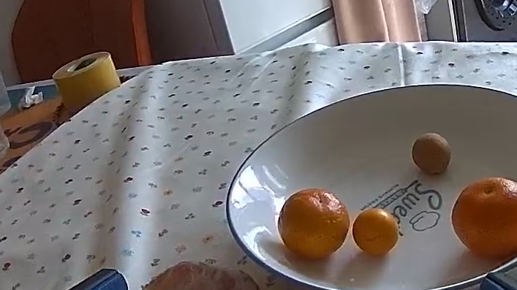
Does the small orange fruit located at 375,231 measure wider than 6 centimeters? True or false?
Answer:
False.
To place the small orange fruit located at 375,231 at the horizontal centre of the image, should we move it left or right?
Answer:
Left.
